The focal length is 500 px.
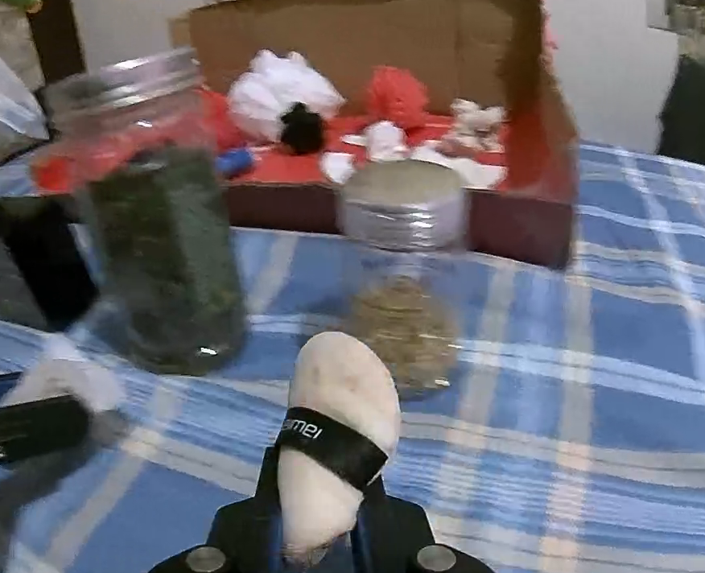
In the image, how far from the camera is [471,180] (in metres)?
0.314

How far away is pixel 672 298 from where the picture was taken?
21.7cm

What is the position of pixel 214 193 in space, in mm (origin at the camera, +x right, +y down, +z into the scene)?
(-50, -35, 177)

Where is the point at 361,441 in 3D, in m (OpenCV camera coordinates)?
(0.002, 0.030, 0.094)

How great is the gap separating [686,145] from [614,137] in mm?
240

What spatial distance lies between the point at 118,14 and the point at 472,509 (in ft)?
5.752

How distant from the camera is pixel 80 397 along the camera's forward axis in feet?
0.504

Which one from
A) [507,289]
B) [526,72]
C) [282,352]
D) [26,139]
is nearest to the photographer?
[282,352]

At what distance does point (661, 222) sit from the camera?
284 millimetres

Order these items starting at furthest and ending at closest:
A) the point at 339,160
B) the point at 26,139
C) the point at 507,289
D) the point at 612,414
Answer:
1. the point at 26,139
2. the point at 339,160
3. the point at 507,289
4. the point at 612,414

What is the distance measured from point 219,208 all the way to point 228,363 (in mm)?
66

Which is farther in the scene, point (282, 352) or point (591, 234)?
point (591, 234)

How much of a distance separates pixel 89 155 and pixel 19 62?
60.61 inches

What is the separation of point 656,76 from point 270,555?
137.6 centimetres

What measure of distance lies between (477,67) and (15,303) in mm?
420

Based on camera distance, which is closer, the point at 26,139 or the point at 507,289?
the point at 507,289

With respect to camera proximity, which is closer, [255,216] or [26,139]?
[255,216]

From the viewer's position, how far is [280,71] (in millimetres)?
418

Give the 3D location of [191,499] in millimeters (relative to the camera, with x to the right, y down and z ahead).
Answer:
(-53, 70, 148)

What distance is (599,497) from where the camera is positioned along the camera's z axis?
0.136 meters

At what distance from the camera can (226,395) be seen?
182 mm

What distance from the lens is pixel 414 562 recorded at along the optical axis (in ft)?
0.241

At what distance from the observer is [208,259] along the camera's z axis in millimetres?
180
